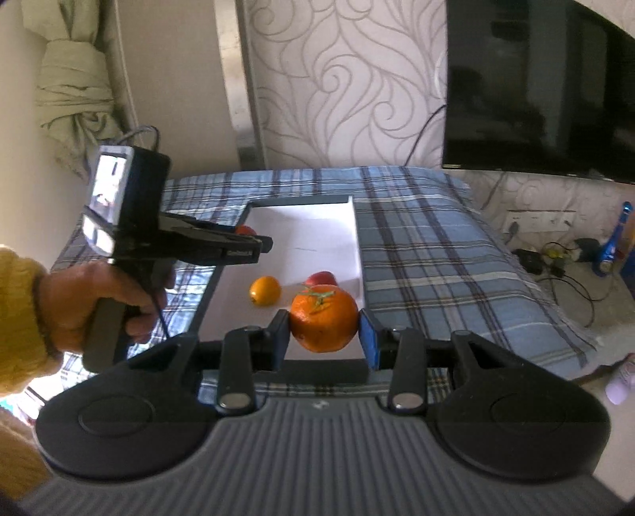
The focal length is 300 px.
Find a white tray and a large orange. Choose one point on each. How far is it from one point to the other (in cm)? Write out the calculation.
White tray: at (314, 232), depth ≈ 45.8 cm
Large orange: at (322, 310), depth ≈ 13.4 cm
Gap across the image ≈ 5.1 cm
Depth gap = 45.8 - 13.4 = 32.4 cm
Straight-line distance = √(gap across the image² + depth gap²) = √(5.1² + 32.4²) = 32.8 cm
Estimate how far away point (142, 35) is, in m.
0.499
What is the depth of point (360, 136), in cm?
72.8
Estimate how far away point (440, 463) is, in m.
0.037
